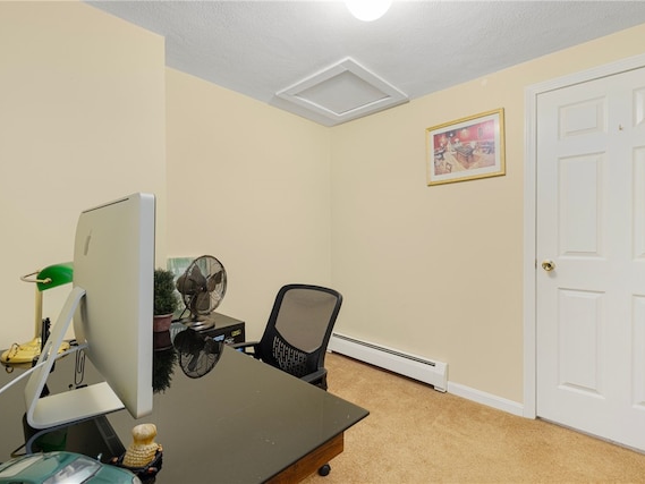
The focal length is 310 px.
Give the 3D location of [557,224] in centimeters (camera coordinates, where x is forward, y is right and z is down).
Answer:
(197, 153, -11)

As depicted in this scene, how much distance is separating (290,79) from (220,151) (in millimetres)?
777

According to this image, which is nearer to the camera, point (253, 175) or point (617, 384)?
point (617, 384)

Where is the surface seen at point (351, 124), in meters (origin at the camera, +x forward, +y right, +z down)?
(3.15, 0.31, -1.20)

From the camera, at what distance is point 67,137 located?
1636mm

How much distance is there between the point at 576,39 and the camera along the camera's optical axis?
6.01 ft

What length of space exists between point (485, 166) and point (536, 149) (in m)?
0.32

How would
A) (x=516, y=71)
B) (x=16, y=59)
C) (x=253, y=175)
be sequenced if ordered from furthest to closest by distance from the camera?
(x=253, y=175)
(x=516, y=71)
(x=16, y=59)

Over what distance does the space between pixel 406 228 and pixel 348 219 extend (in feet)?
2.25

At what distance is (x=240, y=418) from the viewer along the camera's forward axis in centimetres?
80

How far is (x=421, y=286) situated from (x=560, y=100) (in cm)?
162

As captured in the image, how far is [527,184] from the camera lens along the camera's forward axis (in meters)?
2.07

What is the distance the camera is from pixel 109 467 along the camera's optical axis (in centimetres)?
48

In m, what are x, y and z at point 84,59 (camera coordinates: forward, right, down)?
(1.68, -1.24, -0.96)

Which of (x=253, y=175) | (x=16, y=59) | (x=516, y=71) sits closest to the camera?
(x=16, y=59)

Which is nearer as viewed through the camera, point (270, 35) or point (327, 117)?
point (270, 35)

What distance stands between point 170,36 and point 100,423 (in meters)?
2.07

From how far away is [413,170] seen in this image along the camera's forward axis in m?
2.69

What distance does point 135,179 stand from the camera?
1.86 meters

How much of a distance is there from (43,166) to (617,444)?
3.49 meters

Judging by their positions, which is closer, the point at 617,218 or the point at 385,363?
the point at 617,218

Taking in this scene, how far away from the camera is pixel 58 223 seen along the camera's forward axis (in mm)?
1610

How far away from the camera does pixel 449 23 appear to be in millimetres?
1714
